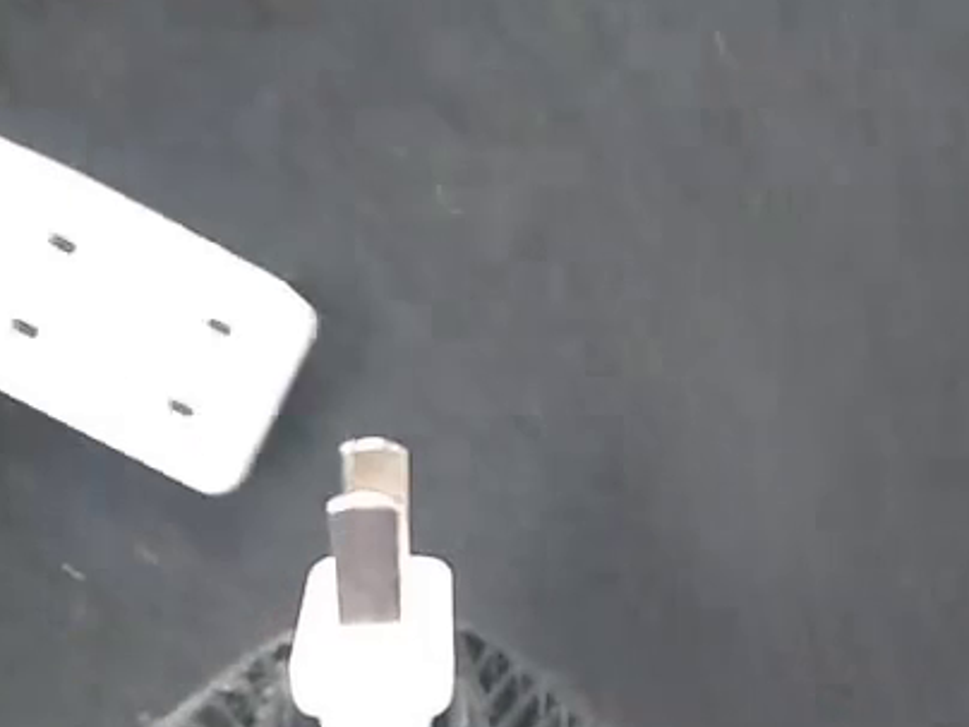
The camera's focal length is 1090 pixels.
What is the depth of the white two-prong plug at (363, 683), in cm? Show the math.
Real span ≈ 1.8 cm
Endpoints: (288, 676), (452, 693)
Apparent span = sqrt((452 - 288)^2 + (693 - 676)^2) = 165 px
Depth = focal length * real span / apparent span = 1090 * 1.8 / 165 = 11.9 cm
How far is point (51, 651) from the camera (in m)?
0.164
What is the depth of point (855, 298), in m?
0.173
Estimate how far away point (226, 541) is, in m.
0.165
